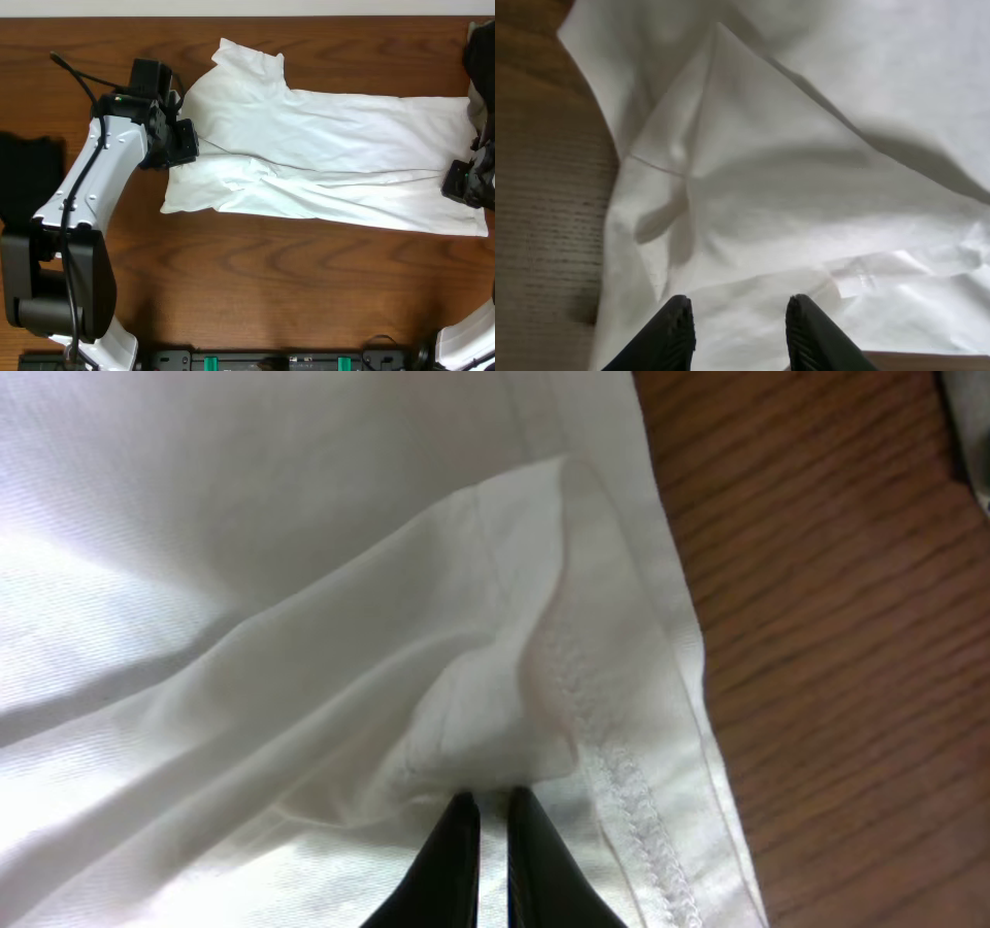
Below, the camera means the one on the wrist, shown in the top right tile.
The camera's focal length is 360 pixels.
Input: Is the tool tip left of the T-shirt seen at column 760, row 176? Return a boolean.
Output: true
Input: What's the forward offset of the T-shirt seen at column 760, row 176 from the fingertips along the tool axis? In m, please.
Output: approximately 0.091 meters
